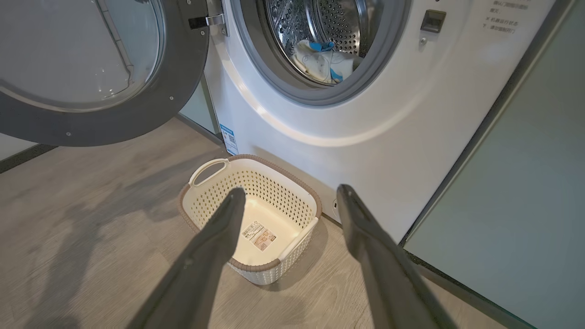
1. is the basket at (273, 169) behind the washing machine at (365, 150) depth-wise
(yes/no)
Yes
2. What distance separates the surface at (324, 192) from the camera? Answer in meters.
0.526
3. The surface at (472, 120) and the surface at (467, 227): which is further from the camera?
surface at (467, 227)
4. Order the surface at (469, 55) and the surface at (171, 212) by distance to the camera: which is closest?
surface at (469, 55)
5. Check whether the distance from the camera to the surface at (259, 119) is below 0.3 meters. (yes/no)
No
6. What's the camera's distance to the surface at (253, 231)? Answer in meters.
0.570
